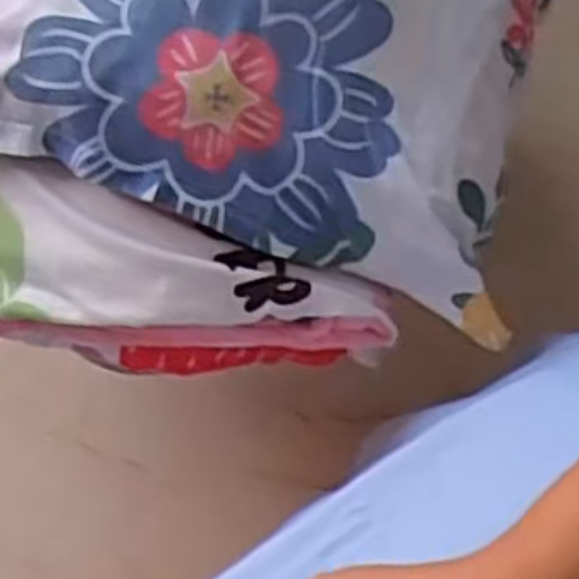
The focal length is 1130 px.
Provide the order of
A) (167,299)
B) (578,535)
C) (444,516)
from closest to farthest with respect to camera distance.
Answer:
1. (578,535)
2. (444,516)
3. (167,299)

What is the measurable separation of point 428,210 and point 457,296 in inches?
2.91

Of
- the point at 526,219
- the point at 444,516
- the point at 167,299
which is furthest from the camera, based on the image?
the point at 526,219

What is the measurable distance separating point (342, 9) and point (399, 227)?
0.158 metres

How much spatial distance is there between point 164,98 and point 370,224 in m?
0.170

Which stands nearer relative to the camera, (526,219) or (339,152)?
(339,152)

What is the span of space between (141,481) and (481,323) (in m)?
0.539

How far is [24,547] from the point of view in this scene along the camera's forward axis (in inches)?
47.80

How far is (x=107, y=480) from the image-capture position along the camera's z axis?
1.246 m

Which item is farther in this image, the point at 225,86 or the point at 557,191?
the point at 557,191

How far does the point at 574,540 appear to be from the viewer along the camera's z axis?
0.402m

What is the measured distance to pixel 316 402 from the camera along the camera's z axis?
1250 mm

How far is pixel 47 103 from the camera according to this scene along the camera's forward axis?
30.06 inches

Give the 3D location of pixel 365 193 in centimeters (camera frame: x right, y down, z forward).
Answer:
(5.3, -6.7, 78.8)

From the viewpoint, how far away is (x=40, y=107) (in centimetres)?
76.6

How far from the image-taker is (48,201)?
2.640 feet

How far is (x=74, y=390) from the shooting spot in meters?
1.266

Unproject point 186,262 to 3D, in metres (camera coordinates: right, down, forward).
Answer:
(-0.073, -0.020, 0.796)

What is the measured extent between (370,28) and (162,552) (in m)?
0.669

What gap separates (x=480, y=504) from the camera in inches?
28.53

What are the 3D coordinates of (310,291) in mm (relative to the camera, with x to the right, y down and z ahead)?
(15, 1, 813)

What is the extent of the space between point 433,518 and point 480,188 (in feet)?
0.814

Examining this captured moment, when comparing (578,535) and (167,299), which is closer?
(578,535)
